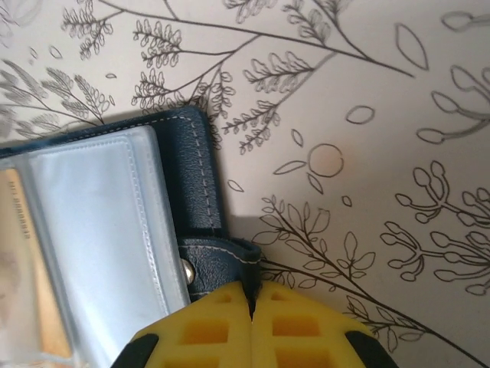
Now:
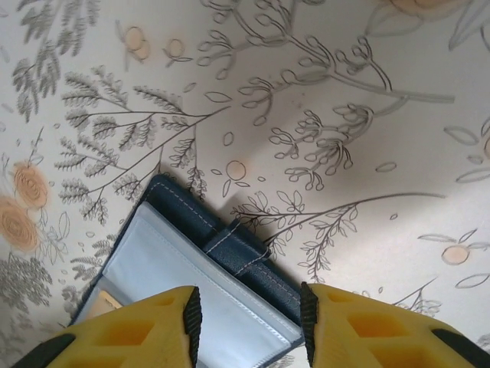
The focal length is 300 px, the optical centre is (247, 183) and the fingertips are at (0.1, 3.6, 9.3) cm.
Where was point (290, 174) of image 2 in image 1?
[388, 231]
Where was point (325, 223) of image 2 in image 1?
[366, 313]
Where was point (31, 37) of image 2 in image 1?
out of view
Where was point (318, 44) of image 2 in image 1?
out of view
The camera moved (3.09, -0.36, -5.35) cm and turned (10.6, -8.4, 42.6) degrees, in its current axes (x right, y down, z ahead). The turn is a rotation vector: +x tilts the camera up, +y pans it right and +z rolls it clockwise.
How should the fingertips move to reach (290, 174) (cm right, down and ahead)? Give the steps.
Match in image 1: (388, 231)
Lens distortion: small
With the camera's turn undone = (388, 231) rotated by (-10.6, 8.4, -42.6) degrees = (460, 153)
Shift in x = 460 - 290 = 170 px
Pixels from centre = 460 - 247 = 213 px
Depth = (focal length * move right - pixels from centre * move ahead) / shift = (300 * 3.09 - 213 * (-5.35)) / 170 = (927 - (-1139.55)) / 170 = 2066.55 / 170 = 12.2 cm
Right of the camera = (x - centre x) * depth / focal length = (290 - 247) * 12.2 / 300 = 1.7 cm
Down from the camera = (y - centre y) * depth / focal length = (174 - 183) * 12.2 / 300 = -0.4 cm
Offset = (right, down, depth) - fingertips = (1.7, -0.4, 12.2) - (0.1, 3.6, 9.3) = (1.6, -4.0, 2.9) cm
Between the fingers? no
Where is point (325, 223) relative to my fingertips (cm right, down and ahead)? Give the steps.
Match in image 1: (366, 313)
Lens distortion: small
With the camera's turn undone = (366, 313) rotated by (-10.6, 8.4, -42.6) degrees = (518, 238)
Shift in x = 518 - 325 = 193 px
Pixels from centre = 518 - 247 = 271 px
Depth = (focal length * move right - pixels from centre * move ahead) / shift = (300 * 3.09 - 271 * (-5.35)) / 193 = (927 - (-1449.85)) / 193 = 2376.85 / 193 = 12.3 cm
Right of the camera = (x - centre x) * depth / focal length = (325 - 247) * 12.3 / 300 = 3.2 cm
Down from the camera = (y - centre y) * depth / focal length = (223 - 183) * 12.3 / 300 = 1.6 cm
Offset = (right, down, depth) - fingertips = (3.2, 1.6, 12.3) - (0.1, 3.6, 9.3) = (3.1, -2.0, 3.0) cm
Between the fingers? no
